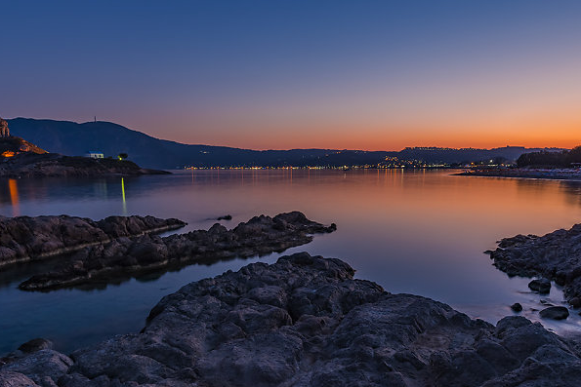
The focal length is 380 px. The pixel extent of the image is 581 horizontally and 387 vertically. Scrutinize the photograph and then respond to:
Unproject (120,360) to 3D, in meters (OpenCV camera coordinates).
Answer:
(-3.65, 3.64, 7.83)

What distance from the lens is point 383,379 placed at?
671 centimetres

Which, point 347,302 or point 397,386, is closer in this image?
point 397,386

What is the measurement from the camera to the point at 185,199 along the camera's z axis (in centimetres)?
6647

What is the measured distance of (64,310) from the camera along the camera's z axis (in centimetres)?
1551

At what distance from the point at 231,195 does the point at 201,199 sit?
918 centimetres

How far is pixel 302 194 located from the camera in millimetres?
74611

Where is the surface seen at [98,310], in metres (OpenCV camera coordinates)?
(-8.05, 5.02, 15.52)

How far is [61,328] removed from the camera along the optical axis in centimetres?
1357

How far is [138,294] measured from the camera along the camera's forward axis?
1785 cm

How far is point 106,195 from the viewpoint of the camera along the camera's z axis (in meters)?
70.5

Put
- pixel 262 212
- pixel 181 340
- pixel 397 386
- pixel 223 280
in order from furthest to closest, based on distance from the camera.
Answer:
pixel 262 212 → pixel 223 280 → pixel 181 340 → pixel 397 386

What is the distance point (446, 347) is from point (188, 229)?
104 feet

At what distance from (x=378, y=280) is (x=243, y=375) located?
548 inches

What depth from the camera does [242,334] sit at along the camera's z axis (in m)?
9.51

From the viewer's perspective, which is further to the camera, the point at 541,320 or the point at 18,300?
the point at 18,300

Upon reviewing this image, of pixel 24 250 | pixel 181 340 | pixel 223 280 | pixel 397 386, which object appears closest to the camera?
pixel 397 386

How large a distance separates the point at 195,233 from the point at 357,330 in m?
22.1

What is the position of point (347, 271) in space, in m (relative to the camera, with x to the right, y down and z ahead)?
(3.03, 4.32, 19.98)

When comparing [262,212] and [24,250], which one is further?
[262,212]

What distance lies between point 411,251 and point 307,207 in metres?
27.9

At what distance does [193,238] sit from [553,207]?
142 feet

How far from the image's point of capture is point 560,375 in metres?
5.80
